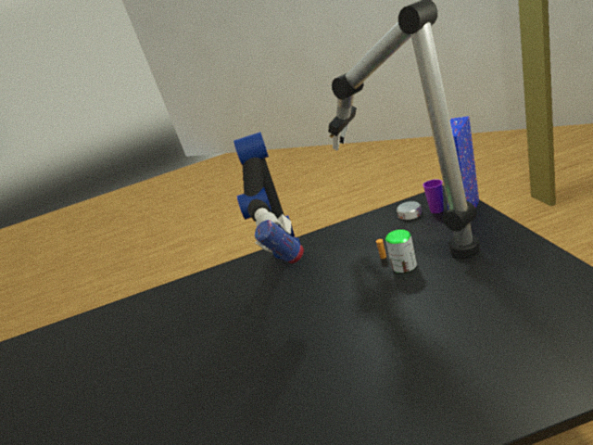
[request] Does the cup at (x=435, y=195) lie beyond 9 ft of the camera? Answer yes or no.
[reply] No
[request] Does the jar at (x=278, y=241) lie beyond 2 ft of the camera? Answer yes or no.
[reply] Yes
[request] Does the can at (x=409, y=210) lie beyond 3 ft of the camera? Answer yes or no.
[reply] Yes
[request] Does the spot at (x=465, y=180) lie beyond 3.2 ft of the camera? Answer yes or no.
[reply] Yes
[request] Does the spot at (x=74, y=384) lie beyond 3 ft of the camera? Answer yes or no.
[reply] Yes
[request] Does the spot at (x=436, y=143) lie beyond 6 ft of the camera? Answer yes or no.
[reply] No
